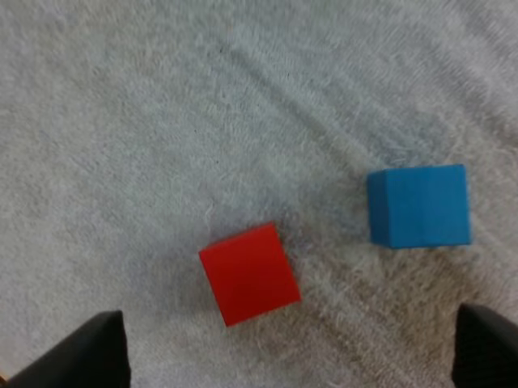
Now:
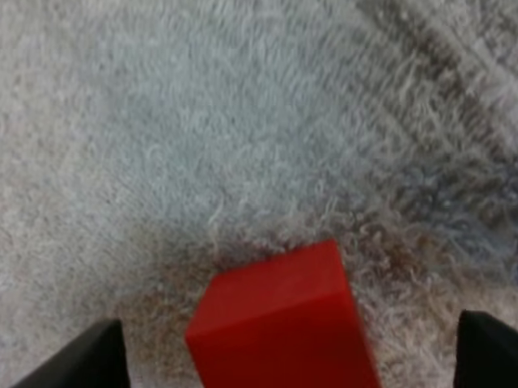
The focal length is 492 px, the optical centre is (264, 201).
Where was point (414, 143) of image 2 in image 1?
[310, 171]
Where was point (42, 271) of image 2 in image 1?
[112, 247]
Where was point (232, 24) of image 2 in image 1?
[217, 115]
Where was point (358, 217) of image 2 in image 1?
[284, 208]
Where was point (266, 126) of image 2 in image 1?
[234, 164]
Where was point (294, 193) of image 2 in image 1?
[250, 198]
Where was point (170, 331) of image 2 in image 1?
[182, 278]
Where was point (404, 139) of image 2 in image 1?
[305, 169]
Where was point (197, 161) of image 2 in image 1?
[199, 182]
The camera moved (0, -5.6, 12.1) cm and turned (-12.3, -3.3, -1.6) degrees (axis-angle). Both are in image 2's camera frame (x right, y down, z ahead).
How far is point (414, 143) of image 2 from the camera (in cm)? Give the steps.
Same point in image 1: (310, 171)
Lens distortion: small
Corrected for the turn = (310, 171) rotated by (12.3, 3.3, 1.6) degrees = (344, 63)
Disparity in y = 63 - 143 = -80 px
Pixels from centre = 63 - 201 = -138 px
Depth = (focal length * move down - pixels from centre * move ahead) / disparity = (492 * (-5.6) - (-138) * 12.1) / (-80) = (-2755.2 - (-1669.8)) / (-80) = -1085.4 / (-80) = 13.6 cm
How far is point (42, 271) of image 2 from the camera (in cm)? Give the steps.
Same point in image 1: (112, 247)
Lens distortion: small
Corrected for the turn = (112, 247) rotated by (12.3, 3.3, 1.6) degrees = (142, 137)
Disparity in y = 137 - 271 = -134 px
Pixels from centre = 137 - 201 = -64 px
Depth = (focal length * move down - pixels from centre * move ahead) / disparity = (492 * (-5.6) - (-64) * 12.1) / (-134) = (-2755.2 - (-774.4)) / (-134) = -1980.8 / (-134) = 14.8 cm
